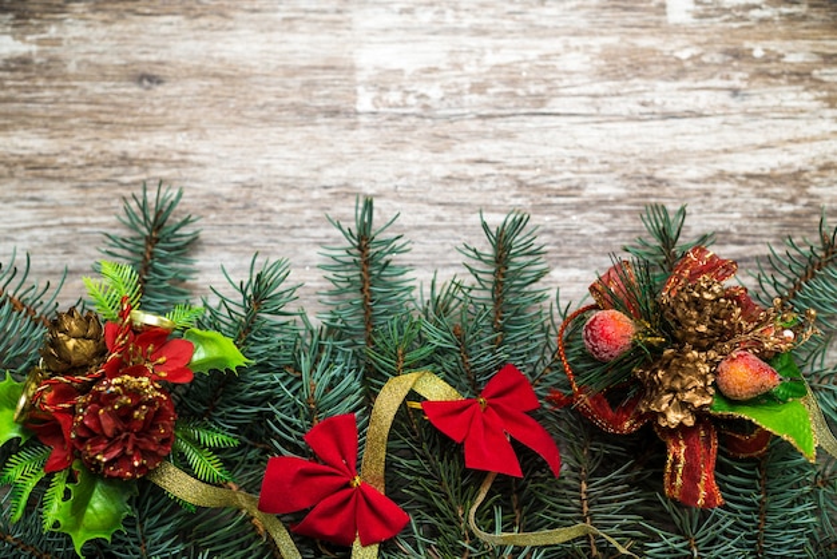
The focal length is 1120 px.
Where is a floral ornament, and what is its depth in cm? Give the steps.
Position in the image: (694, 367)
Endpoints: (590, 292), (814, 450)
Size in the image = √((814 - 590)² + (450 - 292)²) = 274 px
True size ≈ 12.6 cm
Distance = focal length · true size / size in the image = 1120 · 12.6 / 274 = 51.5 cm
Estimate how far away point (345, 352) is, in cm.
54.9
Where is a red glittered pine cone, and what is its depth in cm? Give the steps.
Position in the image: (123, 427)
Endpoints: (86, 464), (163, 391)
Size in the image = √((163 - 86)² + (464 - 391)²) = 106 px
True size ≈ 4.7 cm
Distance = focal length · true size / size in the image = 1120 · 4.7 / 106 = 49.7 cm
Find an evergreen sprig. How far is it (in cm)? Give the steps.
Position in the image: (365, 278)
Endpoints: (361, 357), (371, 198)
Size in the image = √((371 - 361)² + (357 - 198)²) = 159 px
True size ≈ 8.0 cm
Distance = focal length · true size / size in the image = 1120 · 8.0 / 159 = 56.4 cm
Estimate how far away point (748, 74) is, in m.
0.608
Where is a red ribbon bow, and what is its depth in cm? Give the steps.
Position in the image: (330, 490)
Endpoints: (278, 456), (392, 536)
Size in the image = √((392 - 278)² + (536 - 456)²) = 139 px
True size ≈ 6.3 cm
Distance = focal length · true size / size in the image = 1120 · 6.3 / 139 = 50.8 cm
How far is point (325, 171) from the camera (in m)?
0.591
